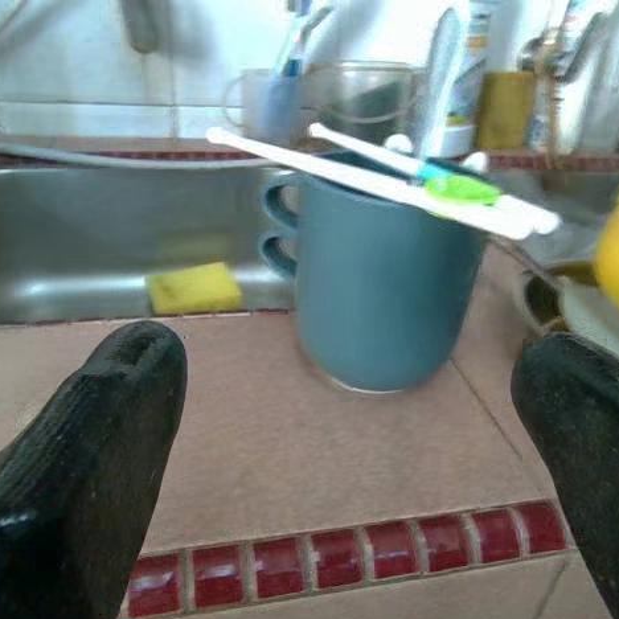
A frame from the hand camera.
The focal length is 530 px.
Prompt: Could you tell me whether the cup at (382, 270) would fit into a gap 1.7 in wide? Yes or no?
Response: no

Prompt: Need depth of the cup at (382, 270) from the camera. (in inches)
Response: about 8.2 in

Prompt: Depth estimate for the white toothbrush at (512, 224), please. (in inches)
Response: about 6.6 in

